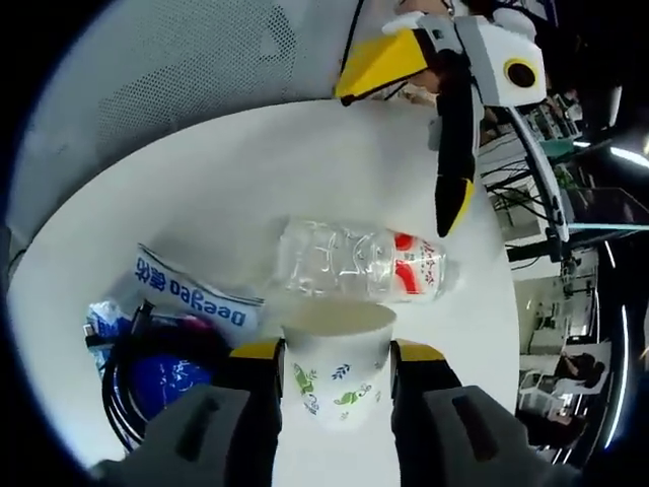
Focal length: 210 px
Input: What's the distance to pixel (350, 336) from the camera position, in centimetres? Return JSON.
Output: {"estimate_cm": 9.8}
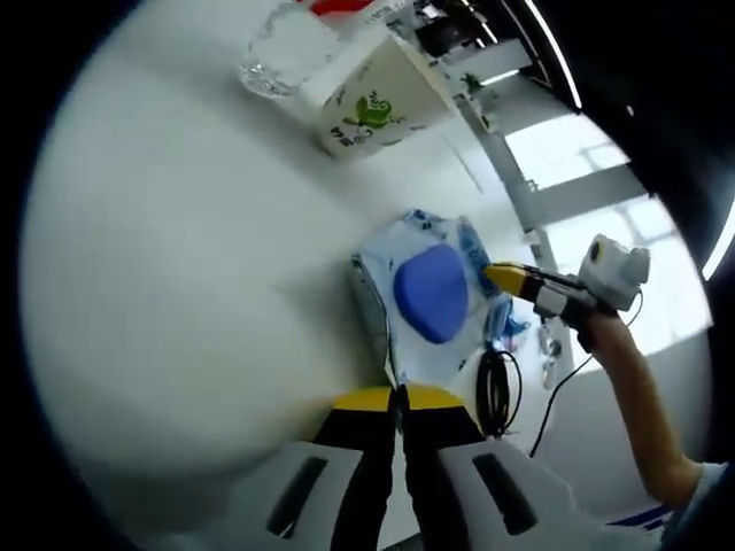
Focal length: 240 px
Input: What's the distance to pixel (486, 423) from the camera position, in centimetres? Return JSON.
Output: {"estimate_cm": 22.3}
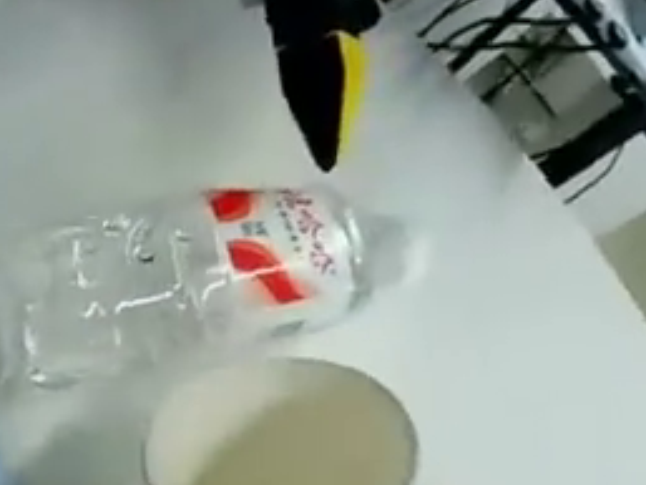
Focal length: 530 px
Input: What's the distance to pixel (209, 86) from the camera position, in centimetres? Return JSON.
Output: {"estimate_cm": 26.2}
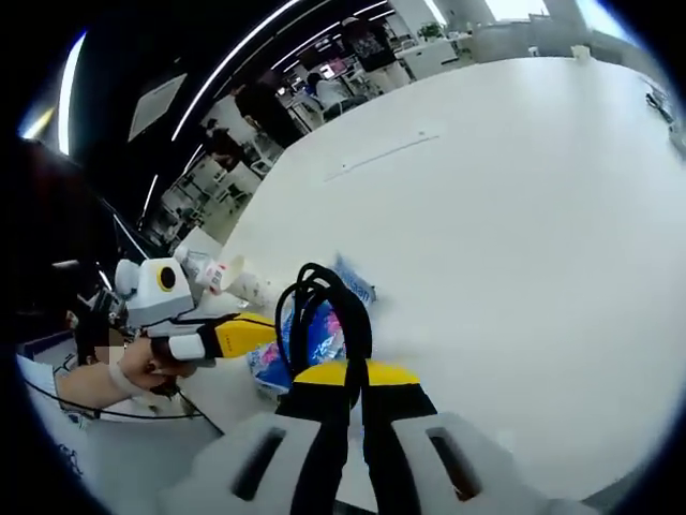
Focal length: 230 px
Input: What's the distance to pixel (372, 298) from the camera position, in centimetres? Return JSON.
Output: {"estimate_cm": 23.9}
